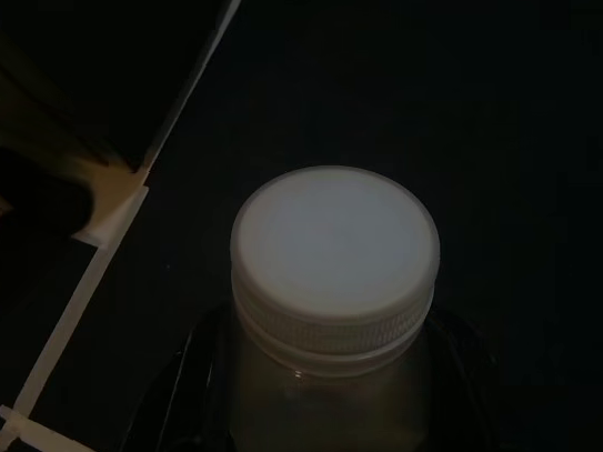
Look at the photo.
The real width of the white cap is roughly 0.033 m.
The white cap appears at a camera distance of 0.072 m.
